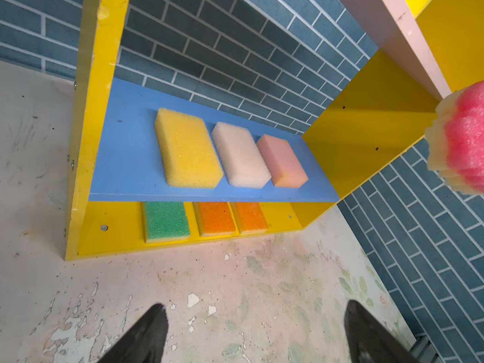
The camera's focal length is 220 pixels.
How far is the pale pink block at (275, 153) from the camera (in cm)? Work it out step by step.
Real span ≈ 11.2 cm
Edge pixels: (265, 134), (294, 187)
Apparent span = √((294 - 265)² + (187 - 134)²) = 60 px
Depth = focal length · real span / apparent span = 220 · 11.2 / 60 = 41.1 cm
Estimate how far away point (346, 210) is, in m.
0.890
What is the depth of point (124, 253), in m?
0.336
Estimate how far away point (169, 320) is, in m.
0.324
